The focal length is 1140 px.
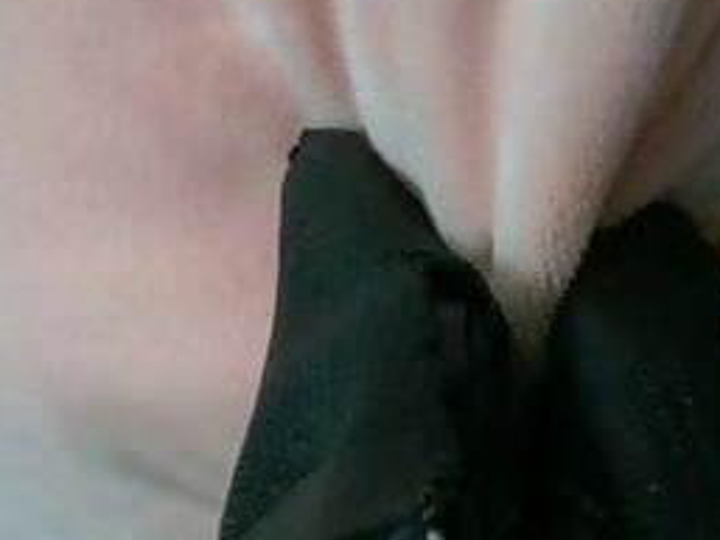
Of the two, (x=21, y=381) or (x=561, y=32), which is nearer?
(x=561, y=32)

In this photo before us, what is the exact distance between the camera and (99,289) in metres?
0.11

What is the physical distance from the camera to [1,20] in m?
0.10

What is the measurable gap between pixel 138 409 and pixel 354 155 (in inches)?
1.73

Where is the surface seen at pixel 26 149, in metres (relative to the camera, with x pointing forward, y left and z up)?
(0.110, 0.032, 0.012)

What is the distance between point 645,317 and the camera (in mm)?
65

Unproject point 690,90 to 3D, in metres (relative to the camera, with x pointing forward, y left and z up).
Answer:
(0.073, -0.022, 0.012)

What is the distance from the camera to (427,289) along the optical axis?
70mm

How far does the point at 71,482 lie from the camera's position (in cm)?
13.7

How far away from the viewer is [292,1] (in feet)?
0.29

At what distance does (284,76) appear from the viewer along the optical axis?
9.4cm

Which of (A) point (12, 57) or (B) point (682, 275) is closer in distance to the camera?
(B) point (682, 275)

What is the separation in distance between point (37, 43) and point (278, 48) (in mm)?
26

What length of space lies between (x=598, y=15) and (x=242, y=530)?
0.128ft

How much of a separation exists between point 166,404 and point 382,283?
50 mm

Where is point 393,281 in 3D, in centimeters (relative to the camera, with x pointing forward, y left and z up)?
(7.0, -0.2, -0.1)

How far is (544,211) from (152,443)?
0.07m

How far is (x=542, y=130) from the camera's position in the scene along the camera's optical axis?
7.1 centimetres

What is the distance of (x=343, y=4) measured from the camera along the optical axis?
82mm

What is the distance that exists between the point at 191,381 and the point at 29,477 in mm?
42

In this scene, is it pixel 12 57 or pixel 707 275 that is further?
pixel 12 57
